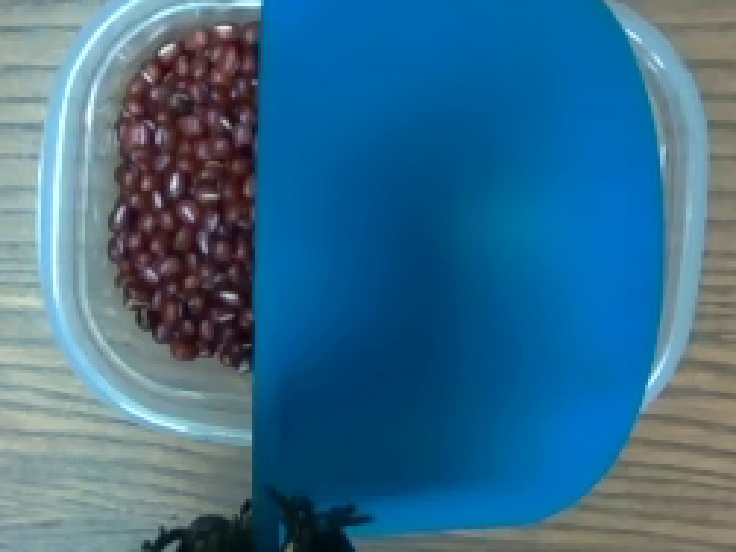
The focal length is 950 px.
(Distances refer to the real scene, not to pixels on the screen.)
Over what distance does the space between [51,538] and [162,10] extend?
18.0 cm

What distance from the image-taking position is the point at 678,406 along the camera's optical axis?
1.057 ft

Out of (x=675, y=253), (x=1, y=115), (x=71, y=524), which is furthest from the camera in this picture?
(x=71, y=524)

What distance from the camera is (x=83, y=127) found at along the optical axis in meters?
0.222

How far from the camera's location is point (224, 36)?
0.243m

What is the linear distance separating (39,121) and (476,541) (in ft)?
0.641

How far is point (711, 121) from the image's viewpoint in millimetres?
309

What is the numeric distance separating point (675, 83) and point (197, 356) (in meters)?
0.141

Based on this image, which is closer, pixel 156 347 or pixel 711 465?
pixel 156 347

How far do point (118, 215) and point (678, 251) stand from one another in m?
0.143

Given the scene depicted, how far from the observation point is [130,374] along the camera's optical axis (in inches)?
9.19

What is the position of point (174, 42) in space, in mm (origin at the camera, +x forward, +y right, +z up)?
(246, -52, 62)

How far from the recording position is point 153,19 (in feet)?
0.728

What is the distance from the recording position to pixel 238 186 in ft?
0.810

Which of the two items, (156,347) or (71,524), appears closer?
(156,347)

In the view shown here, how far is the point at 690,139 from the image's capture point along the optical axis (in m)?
0.235

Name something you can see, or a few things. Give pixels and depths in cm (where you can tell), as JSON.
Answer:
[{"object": "scoop", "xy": [464, 227]}, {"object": "tub", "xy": [77, 330], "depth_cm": 22.7}]

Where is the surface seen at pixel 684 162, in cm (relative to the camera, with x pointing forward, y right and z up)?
(23.6, 7.6, 2.8)
